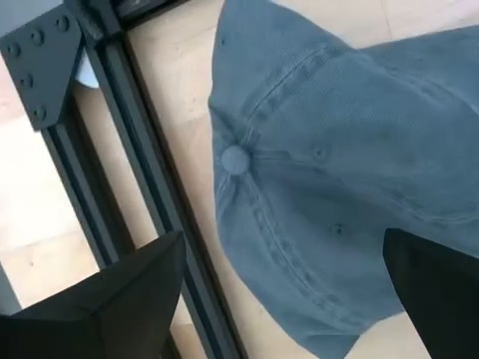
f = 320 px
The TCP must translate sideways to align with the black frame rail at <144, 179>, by 0.08 metres left.
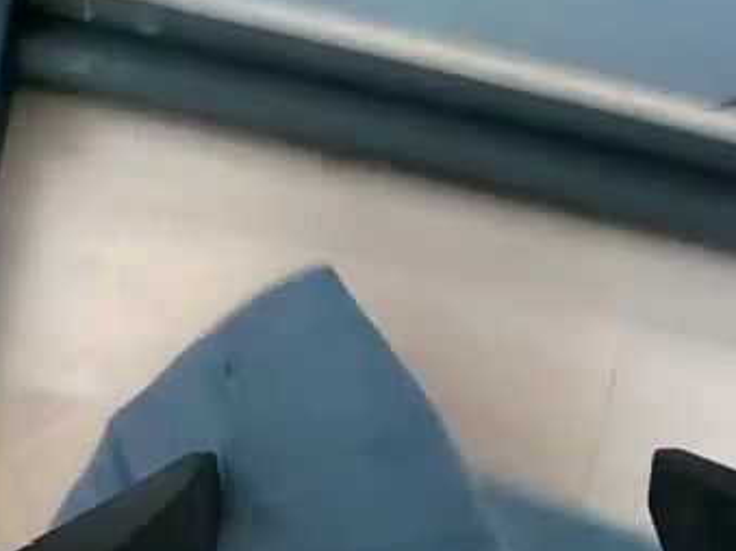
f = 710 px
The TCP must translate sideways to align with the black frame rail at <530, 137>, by 0.02 metres right.
